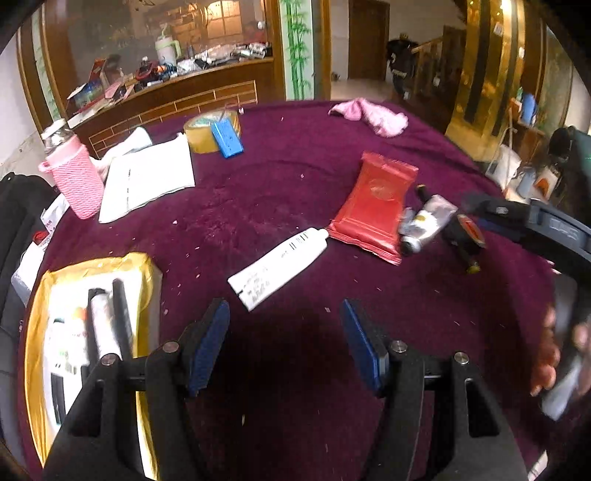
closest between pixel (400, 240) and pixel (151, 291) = pixel (151, 291)
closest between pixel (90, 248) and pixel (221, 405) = pixel (221, 405)
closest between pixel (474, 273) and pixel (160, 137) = pixel (474, 273)
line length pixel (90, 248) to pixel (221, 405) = 0.29 metres
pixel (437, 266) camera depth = 0.21 metres
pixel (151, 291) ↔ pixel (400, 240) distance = 0.25 metres
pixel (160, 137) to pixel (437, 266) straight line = 0.58 metres
